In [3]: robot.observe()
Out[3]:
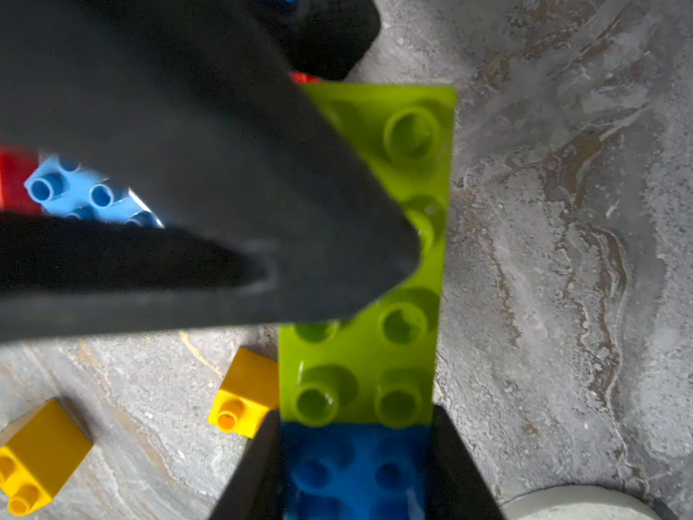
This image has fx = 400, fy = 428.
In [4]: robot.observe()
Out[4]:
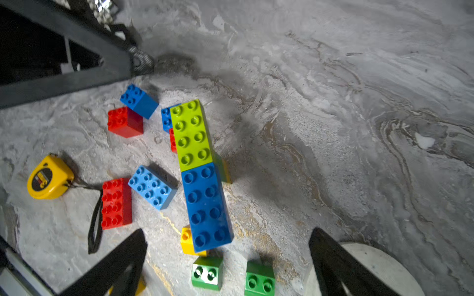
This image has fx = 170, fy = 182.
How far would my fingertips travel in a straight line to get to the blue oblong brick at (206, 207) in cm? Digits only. 5.2
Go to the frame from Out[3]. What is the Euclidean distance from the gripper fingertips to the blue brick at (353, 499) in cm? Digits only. 1.3
